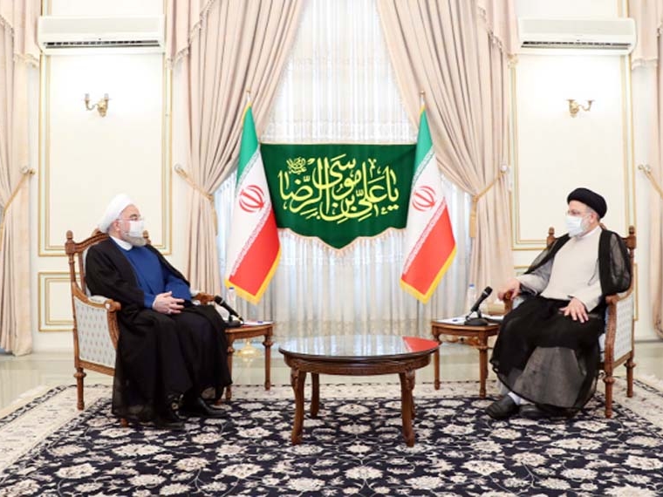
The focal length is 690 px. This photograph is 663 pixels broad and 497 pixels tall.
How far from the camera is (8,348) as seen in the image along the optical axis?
569cm

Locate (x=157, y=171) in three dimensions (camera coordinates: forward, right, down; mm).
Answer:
(5824, -1473, -654)

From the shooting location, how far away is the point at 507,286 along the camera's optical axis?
4.07m

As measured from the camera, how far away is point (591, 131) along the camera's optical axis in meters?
5.98

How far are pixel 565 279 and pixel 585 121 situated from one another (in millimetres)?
2615

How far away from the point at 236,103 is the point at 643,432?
399cm

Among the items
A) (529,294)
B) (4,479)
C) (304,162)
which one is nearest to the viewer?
(4,479)

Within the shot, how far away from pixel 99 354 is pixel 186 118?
8.63 ft

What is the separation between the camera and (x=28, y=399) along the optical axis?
404 cm

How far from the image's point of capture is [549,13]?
19.6 feet

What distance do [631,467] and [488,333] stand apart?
1.37m

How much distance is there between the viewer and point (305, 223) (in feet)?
19.0

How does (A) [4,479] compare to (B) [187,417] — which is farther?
(B) [187,417]

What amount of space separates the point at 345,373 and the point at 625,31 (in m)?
4.45

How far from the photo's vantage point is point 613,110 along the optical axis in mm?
6003

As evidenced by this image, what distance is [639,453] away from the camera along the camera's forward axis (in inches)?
113

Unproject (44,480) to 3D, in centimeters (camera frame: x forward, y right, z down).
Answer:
(261, -109, 88)

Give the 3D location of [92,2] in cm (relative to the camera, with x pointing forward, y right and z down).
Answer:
(589, -204, -211)

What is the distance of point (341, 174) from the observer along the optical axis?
5816 millimetres

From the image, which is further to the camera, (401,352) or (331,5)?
(331,5)

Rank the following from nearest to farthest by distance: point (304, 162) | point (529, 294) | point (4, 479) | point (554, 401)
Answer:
point (4, 479) < point (554, 401) < point (529, 294) < point (304, 162)

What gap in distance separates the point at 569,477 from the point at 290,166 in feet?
12.4

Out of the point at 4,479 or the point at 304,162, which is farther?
the point at 304,162
